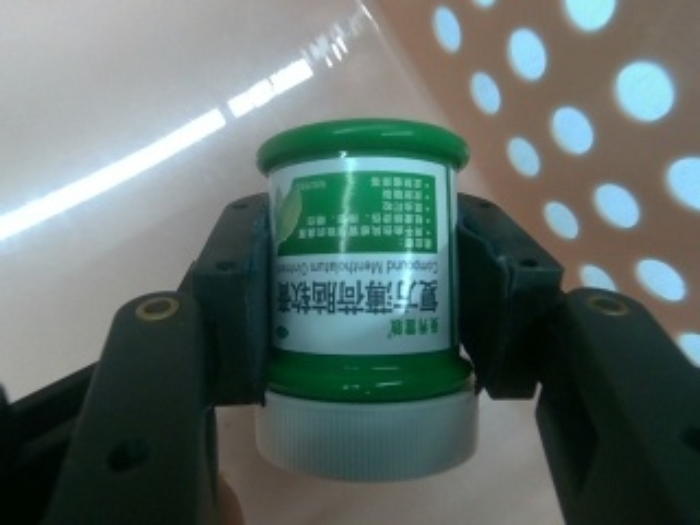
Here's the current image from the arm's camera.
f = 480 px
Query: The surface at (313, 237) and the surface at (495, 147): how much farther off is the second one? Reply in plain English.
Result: by 1.2 in
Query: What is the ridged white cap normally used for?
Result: It is normally used to close the container and keep its contents sealed inside.
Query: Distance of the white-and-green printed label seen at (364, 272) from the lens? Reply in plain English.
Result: It's roughly 2.9 in from the lens.
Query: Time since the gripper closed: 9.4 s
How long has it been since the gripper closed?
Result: It has been 9.4 s since the gripper closed.
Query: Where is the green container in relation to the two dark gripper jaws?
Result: The green container is held between the two dark gripper jaws.
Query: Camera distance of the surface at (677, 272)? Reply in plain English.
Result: That's 3.2 in.
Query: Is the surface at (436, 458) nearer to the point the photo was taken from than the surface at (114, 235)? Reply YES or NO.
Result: YES
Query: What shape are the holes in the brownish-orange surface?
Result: The holes are round.
